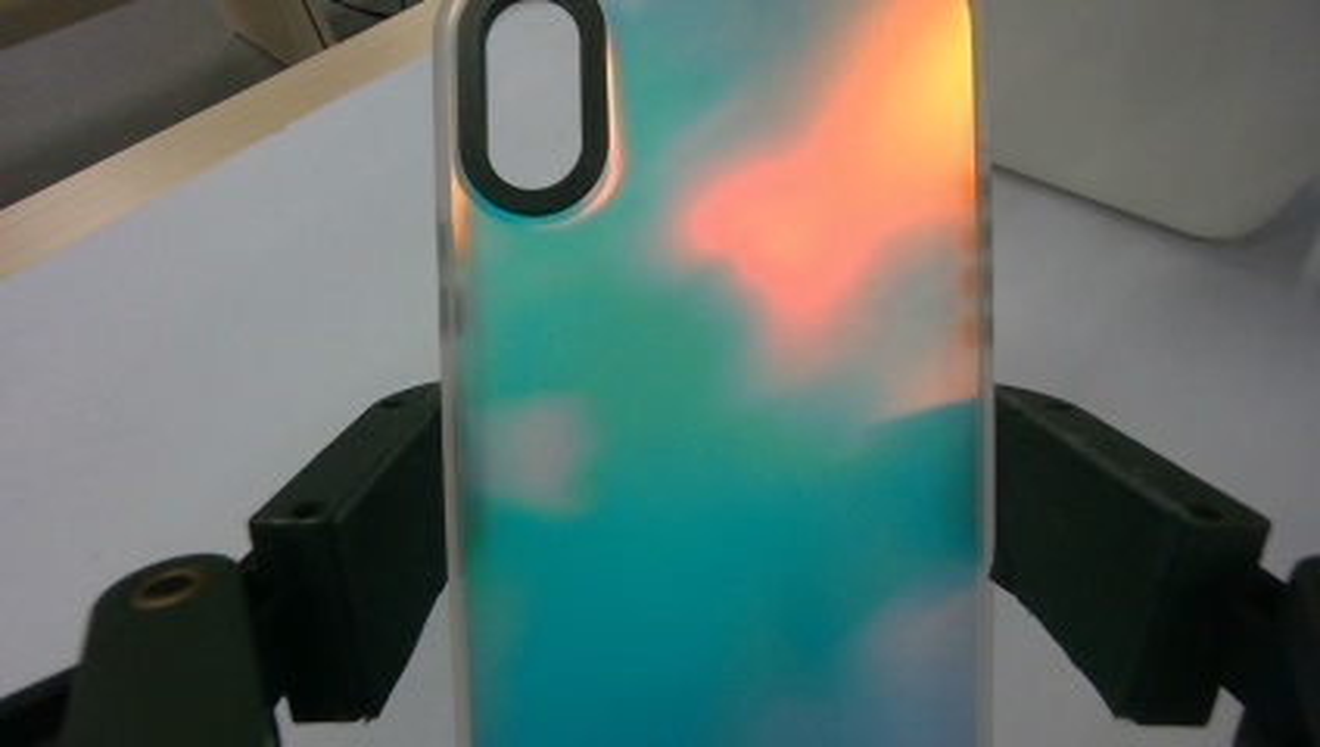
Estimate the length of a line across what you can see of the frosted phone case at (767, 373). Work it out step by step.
Physical size ≈ 6.0 cm
Edge pixels: (446, 373), (979, 373)
Apparent size = 979 − 446 = 533 px
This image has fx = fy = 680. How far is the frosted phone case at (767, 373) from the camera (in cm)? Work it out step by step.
Distance = focal length × physical size ÷ apparent size = 680 × 6.0 ÷ 533 = 7.7 cm
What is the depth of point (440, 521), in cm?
8.6
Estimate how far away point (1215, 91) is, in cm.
22.2
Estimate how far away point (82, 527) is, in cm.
21.4
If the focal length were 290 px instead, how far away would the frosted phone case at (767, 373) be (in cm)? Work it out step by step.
Distance = focal length × physical size ÷ apparent size = 290 × 6.0 ÷ 533 = 3.3 cm
